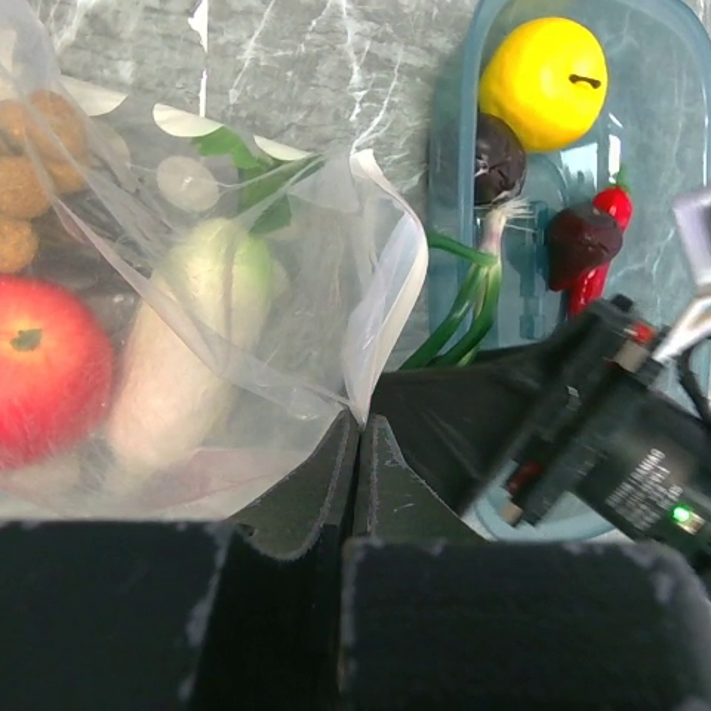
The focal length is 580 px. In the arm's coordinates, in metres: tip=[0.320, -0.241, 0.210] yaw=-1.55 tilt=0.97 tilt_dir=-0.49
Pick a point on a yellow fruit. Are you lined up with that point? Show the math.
Yellow fruit: at (544, 82)
Where the gripper would land, going straight down: (190, 372)
Offset right in the picture: about 0.205 m
Offset up in the picture: about 0.170 m
Picture right, in the arm's axes = (cos(yaw), sin(yaw)) = (cos(-1.55), sin(-1.55)) = (0.021, -1.000)
Picture up, in the arm's axes = (-sin(yaw), cos(yaw)) = (1.000, 0.021)
Move = offset right * picture right + offset up * picture up = 0.205 * (0.021, -1.000) + 0.170 * (1.000, 0.021) = (0.174, -0.201) m
Target = tip + move = (0.320, -0.241) + (0.174, -0.201) = (0.494, -0.442) m
Distance to move = sqrt(0.174^2 + (-0.201)^2) = 0.266 m
Lined up (within 0.02 m)? 0.266 >= 0.02, so no
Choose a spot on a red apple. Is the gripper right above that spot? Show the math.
Red apple: at (14, 356)
Where the gripper would land, going straight down: (190, 372)
Offset right in the picture: about -0.071 m
Offset up in the picture: about 0.010 m
Picture right, in the arm's axes = (cos(yaw), sin(yaw)) = (cos(-1.55), sin(-1.55)) = (0.021, -1.000)
Picture up, in the arm's axes = (-sin(yaw), cos(yaw)) = (1.000, 0.021)
Move = offset right * picture right + offset up * picture up = -0.071 * (0.021, -1.000) + 0.010 * (1.000, 0.021) = (0.009, 0.071) m
Target = tip + move = (0.320, -0.241) + (0.009, 0.071) = (0.329, -0.170) m
Distance to move = sqrt(0.009^2 + 0.071^2) = 0.072 m
Lined up (within 0.02 m)? 0.072 >= 0.02, so no
